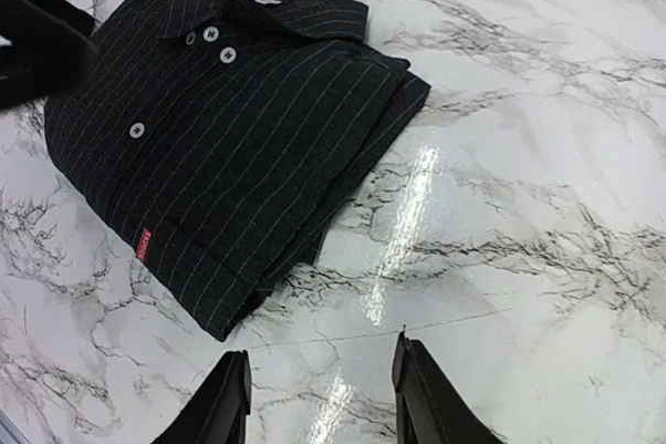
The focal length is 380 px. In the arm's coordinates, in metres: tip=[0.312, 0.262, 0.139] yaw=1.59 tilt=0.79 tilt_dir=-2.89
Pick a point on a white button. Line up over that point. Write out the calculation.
White button: pixel (227, 55)
Going straight down, the gripper lands at: (360, 326)
Error right in the image ~ -0.077 m
Error up in the image ~ 0.174 m
Image right, in the arm's axes = (cos(yaw), sin(yaw)) = (cos(1.59), sin(1.59)) = (-0.019, 1.000)
Image up, in the arm's axes = (-sin(yaw), cos(yaw)) = (-1.000, -0.019)
Move = error right * image right + error up * image up = -0.077 * (-0.019, 1.000) + 0.174 * (-1.000, -0.019) = (-0.173, -0.080) m
New position = tip + move = (0.312, 0.262) + (-0.173, -0.080) = (0.139, 0.182) m
Distance to move = sqrt((-0.173)**2 + (-0.080)**2) = 0.191 m
Already lined up (within 0.02 m)? 0.191 >= 0.02, so no
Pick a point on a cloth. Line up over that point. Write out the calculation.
Cloth: pixel (237, 109)
Going straight down, the gripper lands at: (360, 326)
Error right in the image ~ -0.065 m
Error up in the image ~ 0.128 m
Image right, in the arm's axes = (cos(yaw), sin(yaw)) = (cos(1.59), sin(1.59)) = (-0.019, 1.000)
Image up, in the arm's axes = (-sin(yaw), cos(yaw)) = (-1.000, -0.019)
Move = error right * image right + error up * image up = -0.065 * (-0.019, 1.000) + 0.128 * (-1.000, -0.019) = (-0.127, -0.067) m
New position = tip + move = (0.312, 0.262) + (-0.127, -0.067) = (0.185, 0.195) m
Distance to move = sqrt((-0.127)**2 + (-0.067)**2) = 0.144 m
Already lined up (within 0.02 m)? 0.144 >= 0.02, so no
